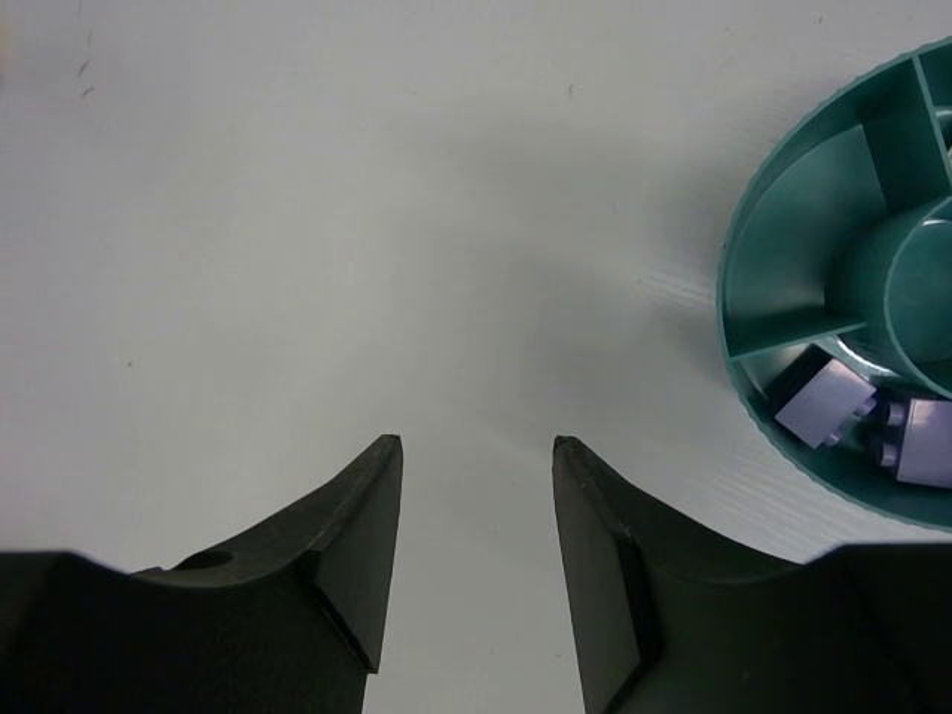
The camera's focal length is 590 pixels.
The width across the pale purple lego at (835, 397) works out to 2.2 centimeters.
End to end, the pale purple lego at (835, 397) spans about 3.1 centimeters.
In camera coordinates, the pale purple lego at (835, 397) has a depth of 21.8 centimeters.
